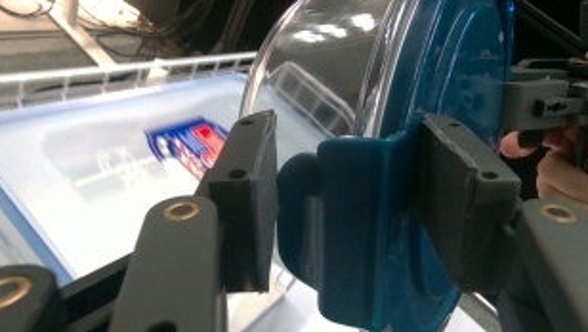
the blue side latch seen at (363,214) depth value (cm): 10.6
viewer distance to the point at (149,54) (cm): 188.0
depth at the point at (167,37) (cm): 196.1
